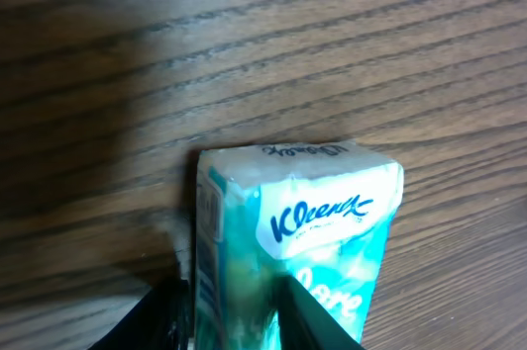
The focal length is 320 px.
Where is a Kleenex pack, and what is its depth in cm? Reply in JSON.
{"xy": [298, 201], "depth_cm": 7.3}
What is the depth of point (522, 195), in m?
0.159
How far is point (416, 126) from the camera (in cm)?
11.2
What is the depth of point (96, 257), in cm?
8.6
